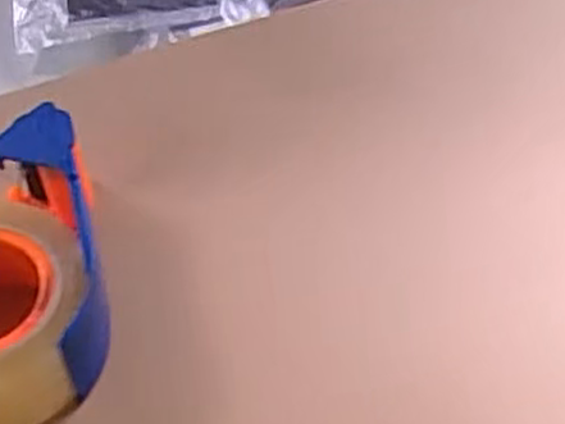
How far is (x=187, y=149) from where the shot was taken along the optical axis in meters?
0.553

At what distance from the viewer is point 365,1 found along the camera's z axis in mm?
582

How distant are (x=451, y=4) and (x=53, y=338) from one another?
331 mm

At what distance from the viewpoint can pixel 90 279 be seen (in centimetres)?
42.3

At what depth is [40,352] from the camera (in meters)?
0.402

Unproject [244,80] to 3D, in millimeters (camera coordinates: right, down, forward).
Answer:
(-24, -82, 568)

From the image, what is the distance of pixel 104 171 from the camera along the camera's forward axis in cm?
52.9

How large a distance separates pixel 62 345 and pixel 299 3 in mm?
278

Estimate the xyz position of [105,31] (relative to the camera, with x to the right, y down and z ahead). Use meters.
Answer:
(-0.109, -0.111, 0.564)

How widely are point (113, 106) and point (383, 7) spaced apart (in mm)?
181

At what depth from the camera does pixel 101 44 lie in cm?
56.3

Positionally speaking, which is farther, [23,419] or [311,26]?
[311,26]

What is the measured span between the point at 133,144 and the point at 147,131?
0.45 inches

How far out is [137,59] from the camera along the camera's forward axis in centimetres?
55.6

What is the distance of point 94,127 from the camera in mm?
536

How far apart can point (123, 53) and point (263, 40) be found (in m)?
0.087

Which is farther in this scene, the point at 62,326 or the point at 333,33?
the point at 333,33

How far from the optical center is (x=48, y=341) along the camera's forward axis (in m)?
0.403

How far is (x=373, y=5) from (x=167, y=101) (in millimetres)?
145

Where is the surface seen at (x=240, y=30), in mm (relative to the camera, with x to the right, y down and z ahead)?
(-26, -112, 565)

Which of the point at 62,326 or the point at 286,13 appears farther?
the point at 286,13
